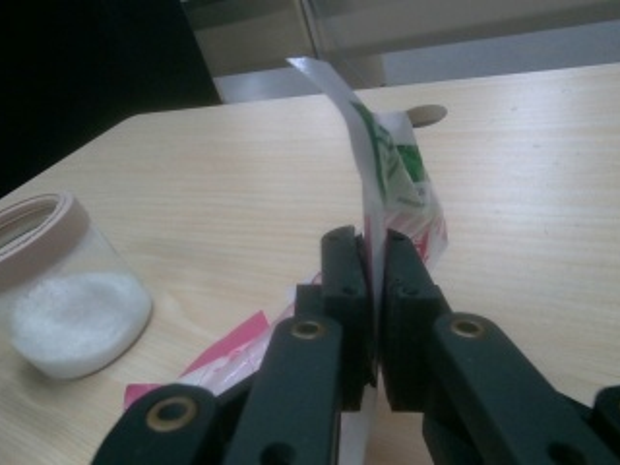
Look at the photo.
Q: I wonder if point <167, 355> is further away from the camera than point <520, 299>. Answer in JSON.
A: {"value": true}
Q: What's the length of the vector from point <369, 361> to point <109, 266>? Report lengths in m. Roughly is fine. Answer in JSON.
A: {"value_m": 0.22}
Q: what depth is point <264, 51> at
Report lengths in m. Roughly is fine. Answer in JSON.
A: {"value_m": 1.81}
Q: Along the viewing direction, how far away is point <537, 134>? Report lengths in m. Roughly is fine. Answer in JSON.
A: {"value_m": 0.32}
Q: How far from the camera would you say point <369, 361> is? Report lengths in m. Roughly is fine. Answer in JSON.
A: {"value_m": 0.08}
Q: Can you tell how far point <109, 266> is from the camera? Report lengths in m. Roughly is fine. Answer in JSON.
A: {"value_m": 0.26}
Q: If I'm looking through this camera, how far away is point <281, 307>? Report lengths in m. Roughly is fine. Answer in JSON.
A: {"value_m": 0.26}
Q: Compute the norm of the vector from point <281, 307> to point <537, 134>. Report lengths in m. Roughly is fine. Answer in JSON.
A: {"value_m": 0.23}
